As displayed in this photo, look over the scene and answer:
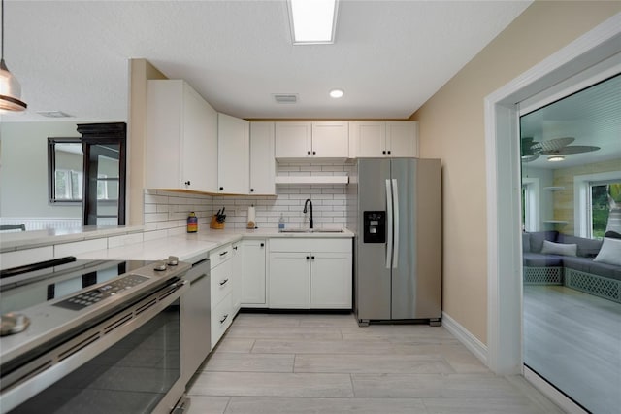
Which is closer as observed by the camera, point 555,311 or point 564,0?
point 564,0

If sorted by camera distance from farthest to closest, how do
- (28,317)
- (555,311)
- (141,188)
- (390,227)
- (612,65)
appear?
(390,227) → (141,188) → (555,311) → (612,65) → (28,317)

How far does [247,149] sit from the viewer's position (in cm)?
317

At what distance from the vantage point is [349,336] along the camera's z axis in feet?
7.72

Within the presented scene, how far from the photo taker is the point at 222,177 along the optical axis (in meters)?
2.97

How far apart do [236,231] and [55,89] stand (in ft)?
8.16

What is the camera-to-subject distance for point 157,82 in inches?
83.8

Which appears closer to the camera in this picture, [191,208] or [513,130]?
[513,130]

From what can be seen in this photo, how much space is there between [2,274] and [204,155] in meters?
1.76

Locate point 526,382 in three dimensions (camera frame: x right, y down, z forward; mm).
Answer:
(1500, 1217, 1762)

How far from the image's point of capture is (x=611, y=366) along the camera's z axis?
1.32m

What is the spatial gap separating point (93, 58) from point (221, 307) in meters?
2.36

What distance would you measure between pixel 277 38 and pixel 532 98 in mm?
1797

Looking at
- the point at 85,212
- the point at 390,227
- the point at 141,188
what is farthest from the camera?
the point at 85,212

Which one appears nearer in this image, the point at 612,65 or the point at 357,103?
the point at 612,65

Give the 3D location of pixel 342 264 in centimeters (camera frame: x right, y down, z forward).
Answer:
(35, 64, 280)

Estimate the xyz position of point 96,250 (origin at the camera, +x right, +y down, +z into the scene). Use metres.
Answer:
(-1.35, 0.27, 1.60)

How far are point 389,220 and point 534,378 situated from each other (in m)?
1.52

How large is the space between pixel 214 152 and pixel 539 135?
287 cm

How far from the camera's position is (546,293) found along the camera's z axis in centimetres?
169

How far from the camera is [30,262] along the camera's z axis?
4.04 ft

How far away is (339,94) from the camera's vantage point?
8.71ft

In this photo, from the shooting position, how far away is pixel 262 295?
2811 millimetres
